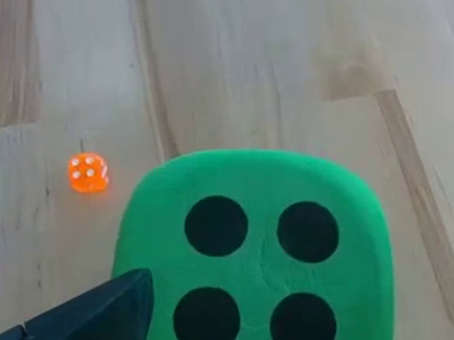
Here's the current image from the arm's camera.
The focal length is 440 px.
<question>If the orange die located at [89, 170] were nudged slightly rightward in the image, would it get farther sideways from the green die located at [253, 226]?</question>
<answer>no</answer>
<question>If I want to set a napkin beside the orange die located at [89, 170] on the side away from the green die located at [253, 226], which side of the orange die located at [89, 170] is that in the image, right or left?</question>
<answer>left</answer>
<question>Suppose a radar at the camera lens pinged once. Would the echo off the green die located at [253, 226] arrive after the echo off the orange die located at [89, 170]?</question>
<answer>no</answer>
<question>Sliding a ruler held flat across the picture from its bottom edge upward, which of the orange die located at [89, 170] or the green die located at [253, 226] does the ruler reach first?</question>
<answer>the green die</answer>
